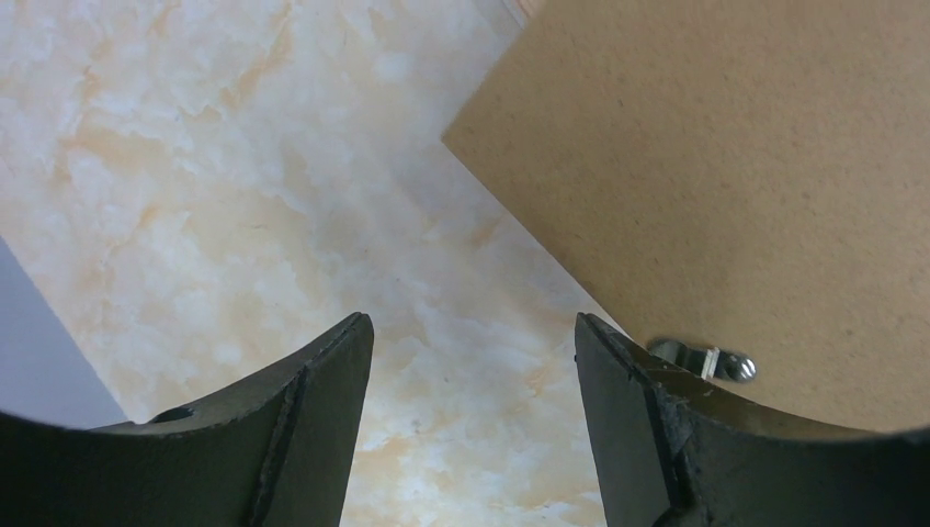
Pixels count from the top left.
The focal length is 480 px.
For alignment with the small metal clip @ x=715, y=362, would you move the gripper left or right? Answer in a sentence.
To center on the small metal clip @ x=715, y=362, the arm must translate right.

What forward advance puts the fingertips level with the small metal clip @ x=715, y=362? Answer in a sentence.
Depth-wise, along the approach, the small metal clip @ x=715, y=362 lies in front of the fingers by 15 mm.

